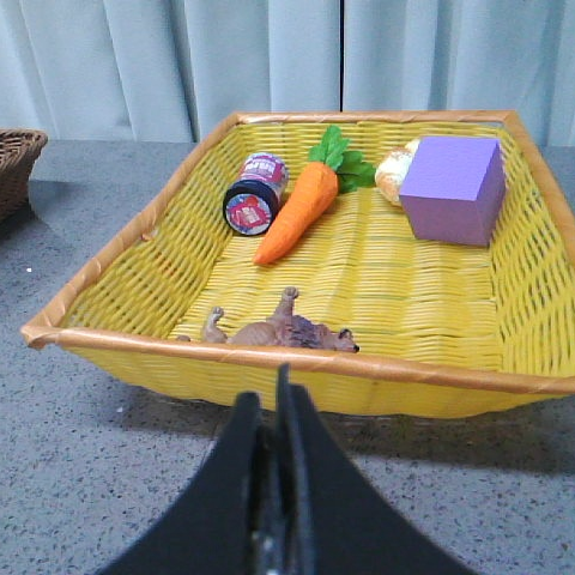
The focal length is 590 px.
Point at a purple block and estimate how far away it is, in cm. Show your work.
Pixel: (453, 186)
Edge pixels: (450, 241), (455, 137)
Apparent span = sqrt((455 - 450)**2 + (241 - 137)**2) = 104 px
Real span ~ 8.1 cm
Distance = focal length * real span / apparent span = 590 * 8.1 / 104 = 46.0 cm
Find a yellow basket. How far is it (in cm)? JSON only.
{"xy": [466, 330], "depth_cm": 39.0}
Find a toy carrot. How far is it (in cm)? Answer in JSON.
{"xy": [336, 170], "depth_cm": 56.7}
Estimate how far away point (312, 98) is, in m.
0.71
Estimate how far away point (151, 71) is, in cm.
73.7
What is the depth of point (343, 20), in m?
0.67
